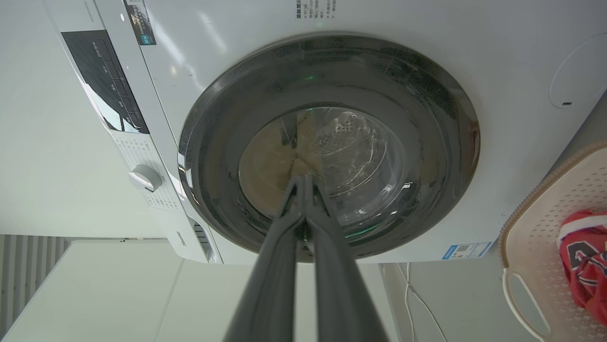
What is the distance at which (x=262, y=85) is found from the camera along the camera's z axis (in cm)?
29.2

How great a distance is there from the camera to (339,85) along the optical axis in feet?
0.987

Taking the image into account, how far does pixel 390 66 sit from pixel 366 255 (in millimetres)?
436

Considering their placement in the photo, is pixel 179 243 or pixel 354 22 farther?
pixel 179 243

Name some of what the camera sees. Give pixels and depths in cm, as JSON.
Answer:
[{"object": "basket", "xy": [546, 223], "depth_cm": 40.4}]

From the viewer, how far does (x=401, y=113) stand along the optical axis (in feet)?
1.103

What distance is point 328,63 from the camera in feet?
0.902

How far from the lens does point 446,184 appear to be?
0.407 meters

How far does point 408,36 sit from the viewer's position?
0.961 feet

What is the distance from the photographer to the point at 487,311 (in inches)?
26.45

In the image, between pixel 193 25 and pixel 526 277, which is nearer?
pixel 193 25

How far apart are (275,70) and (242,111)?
7.6 cm

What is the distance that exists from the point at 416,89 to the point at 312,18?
157 millimetres

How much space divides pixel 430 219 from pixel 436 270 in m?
0.655

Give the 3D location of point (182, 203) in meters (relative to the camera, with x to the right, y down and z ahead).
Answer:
(-0.252, 0.074, 0.494)

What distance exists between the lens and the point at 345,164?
19.34 inches

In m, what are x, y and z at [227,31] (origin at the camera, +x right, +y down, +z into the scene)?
(-0.092, -0.170, 0.290)

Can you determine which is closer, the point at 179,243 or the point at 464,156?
the point at 464,156
